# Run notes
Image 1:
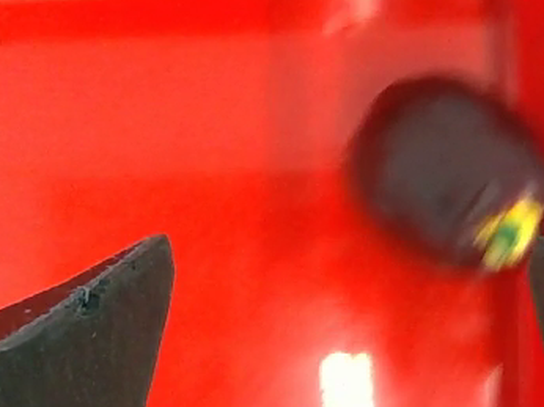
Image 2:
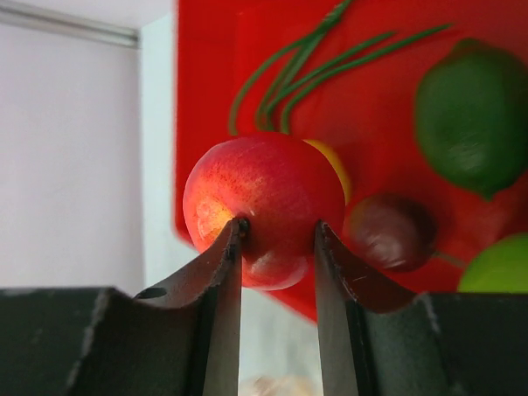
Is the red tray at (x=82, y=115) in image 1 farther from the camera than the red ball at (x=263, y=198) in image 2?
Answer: yes
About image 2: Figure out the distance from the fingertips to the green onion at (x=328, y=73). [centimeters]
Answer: around 21.7 cm
